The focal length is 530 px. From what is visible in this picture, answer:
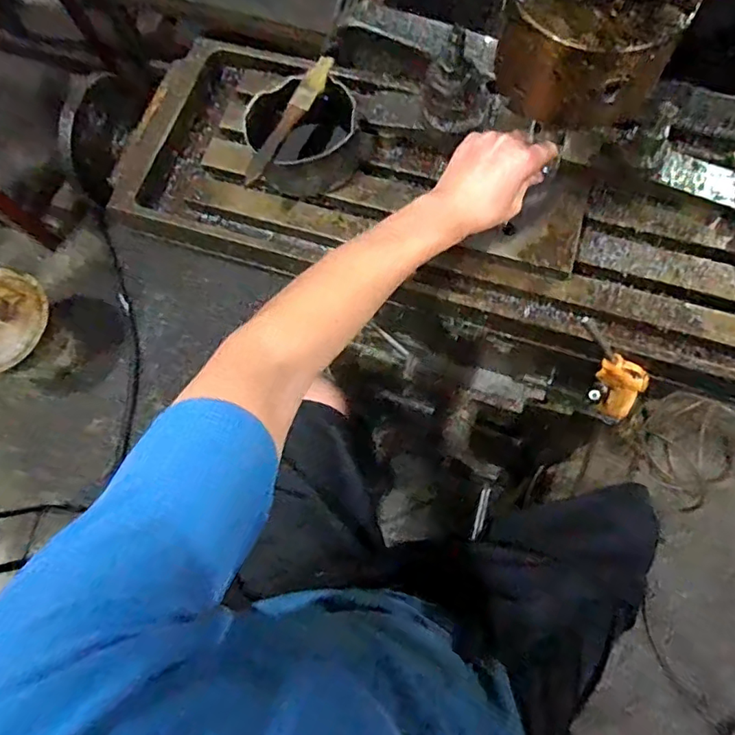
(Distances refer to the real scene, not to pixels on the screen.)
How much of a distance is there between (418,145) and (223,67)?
0.26 metres

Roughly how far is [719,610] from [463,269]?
1103 millimetres

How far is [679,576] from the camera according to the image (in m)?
1.22

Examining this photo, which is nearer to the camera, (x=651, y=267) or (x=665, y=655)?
(x=651, y=267)

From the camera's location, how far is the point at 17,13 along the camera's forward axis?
1.86m

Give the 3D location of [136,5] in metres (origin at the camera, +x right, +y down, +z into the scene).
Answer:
(-0.666, -1.048, 1.529)

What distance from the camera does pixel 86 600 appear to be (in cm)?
21.4

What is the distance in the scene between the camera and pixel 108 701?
19.4 centimetres

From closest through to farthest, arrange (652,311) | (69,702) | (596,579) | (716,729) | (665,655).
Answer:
1. (69,702)
2. (652,311)
3. (596,579)
4. (716,729)
5. (665,655)

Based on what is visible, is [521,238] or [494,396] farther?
[494,396]

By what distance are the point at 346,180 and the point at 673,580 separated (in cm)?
121.5

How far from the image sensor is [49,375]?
1400 mm

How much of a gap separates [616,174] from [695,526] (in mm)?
1041

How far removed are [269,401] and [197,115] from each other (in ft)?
1.46

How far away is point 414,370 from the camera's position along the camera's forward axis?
66.9 cm

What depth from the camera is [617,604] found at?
1.968 ft

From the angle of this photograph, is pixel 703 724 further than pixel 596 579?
Yes

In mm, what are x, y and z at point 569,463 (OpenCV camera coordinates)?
(435, 205, 1144)

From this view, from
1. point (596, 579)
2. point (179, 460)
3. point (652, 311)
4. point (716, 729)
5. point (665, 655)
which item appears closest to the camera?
point (179, 460)

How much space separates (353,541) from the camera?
0.66m

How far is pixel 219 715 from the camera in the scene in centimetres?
22.1

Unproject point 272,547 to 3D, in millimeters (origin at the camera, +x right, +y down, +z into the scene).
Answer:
(-113, 213, 640)

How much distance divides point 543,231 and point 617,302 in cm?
9.6
